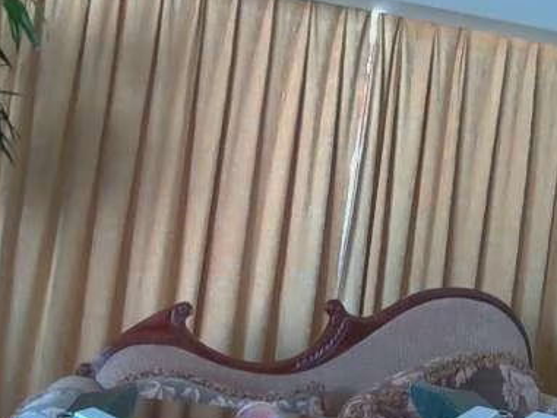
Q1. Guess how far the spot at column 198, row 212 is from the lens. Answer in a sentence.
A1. The z-distance from the camera to the spot at column 198, row 212 is 2.62 m.

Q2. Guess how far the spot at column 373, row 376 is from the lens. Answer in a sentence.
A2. The z-distance from the camera to the spot at column 373, row 376 is 2.05 m.

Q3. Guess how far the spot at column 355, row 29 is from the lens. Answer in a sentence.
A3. The z-distance from the camera to the spot at column 355, row 29 is 2.83 m.

